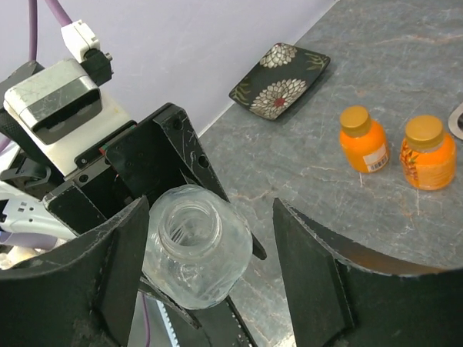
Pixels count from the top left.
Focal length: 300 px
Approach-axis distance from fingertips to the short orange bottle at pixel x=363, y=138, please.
224mm

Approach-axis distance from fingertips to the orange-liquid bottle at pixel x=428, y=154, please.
167mm

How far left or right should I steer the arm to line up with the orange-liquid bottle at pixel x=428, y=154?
Right 269mm

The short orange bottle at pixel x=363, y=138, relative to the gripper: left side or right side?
Right

